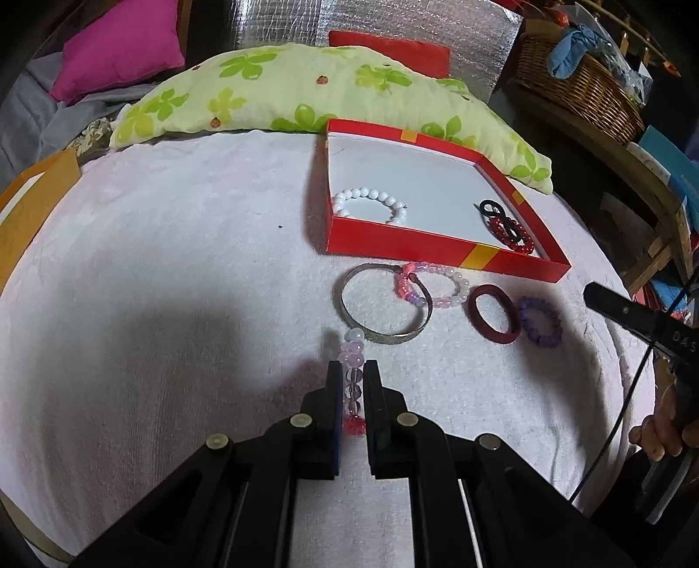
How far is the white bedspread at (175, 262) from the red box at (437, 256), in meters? 0.201 meters
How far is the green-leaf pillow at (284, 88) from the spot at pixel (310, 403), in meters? 0.420 meters
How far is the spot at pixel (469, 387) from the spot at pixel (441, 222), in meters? 0.164 meters
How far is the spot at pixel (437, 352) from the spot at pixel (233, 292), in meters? 0.138 meters
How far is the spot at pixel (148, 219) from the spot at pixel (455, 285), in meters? 0.274 meters
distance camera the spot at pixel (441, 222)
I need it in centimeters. 24.8 centimeters
